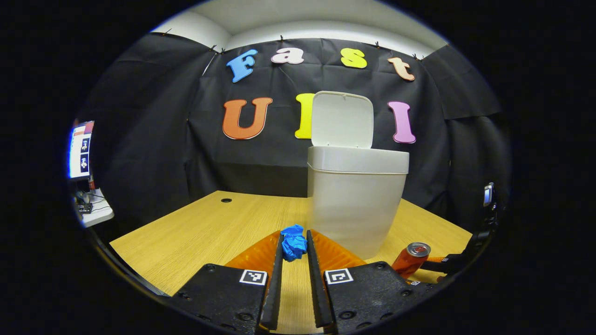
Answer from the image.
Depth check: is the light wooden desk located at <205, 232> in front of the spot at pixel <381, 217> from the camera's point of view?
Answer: no
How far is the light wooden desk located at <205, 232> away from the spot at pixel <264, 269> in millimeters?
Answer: 407
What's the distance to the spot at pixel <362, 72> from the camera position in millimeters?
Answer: 679
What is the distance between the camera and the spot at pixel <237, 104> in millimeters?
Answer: 741
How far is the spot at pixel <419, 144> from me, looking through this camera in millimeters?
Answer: 651
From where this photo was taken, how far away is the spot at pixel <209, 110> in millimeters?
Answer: 732
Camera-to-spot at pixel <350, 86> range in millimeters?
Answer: 709
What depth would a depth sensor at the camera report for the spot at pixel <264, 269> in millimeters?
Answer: 76
